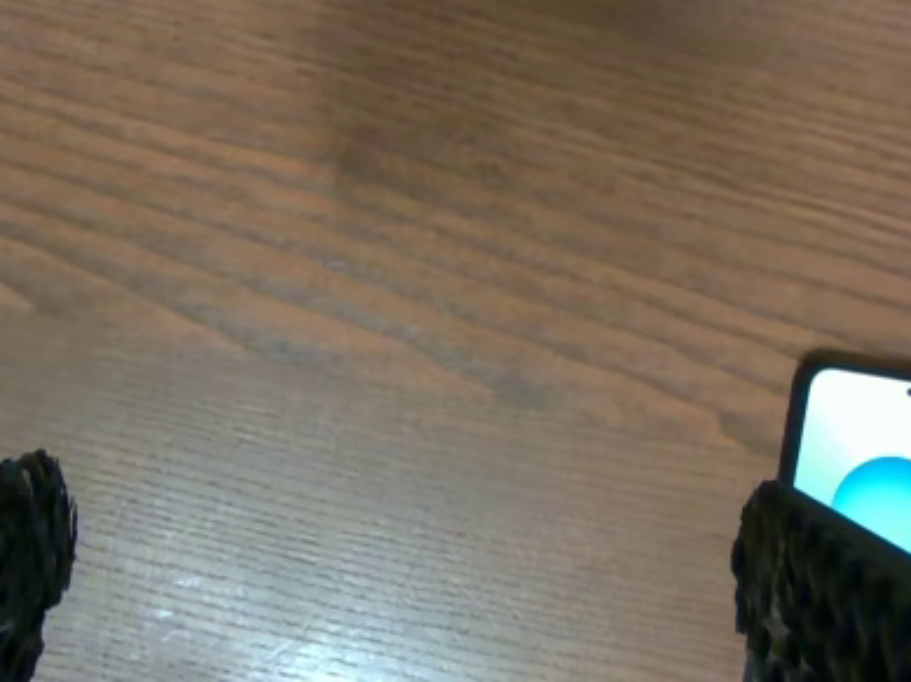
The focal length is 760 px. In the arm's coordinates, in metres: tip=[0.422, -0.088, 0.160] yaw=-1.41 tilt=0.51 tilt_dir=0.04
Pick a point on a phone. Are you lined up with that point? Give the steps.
Phone: pixel (900, 425)
Spot straight below the gripper: (366, 384)
Offset right in the image ≈ 0.185 m
Offset up in the image ≈ -0.012 m
Image right, in the arm's axes = (cos(yaw), sin(yaw)) = (cos(-1.41), sin(-1.41)) = (0.160, -0.987)
Image up, in the arm's axes = (-sin(yaw), cos(yaw)) = (0.987, 0.160)
Move = offset right * image right + offset up * image up = 0.185 * (0.160, -0.987) + (-0.012) * (0.987, 0.160) = (0.018, -0.185) m
New position = tip + move = (0.422, -0.088) + (0.018, -0.185) = (0.440, -0.273) m
Length of the move = sqrt(0.018^2 + (-0.185)^2) = 0.186 m
Lined up (within 0.02 m)? 0.186 >= 0.02, so no
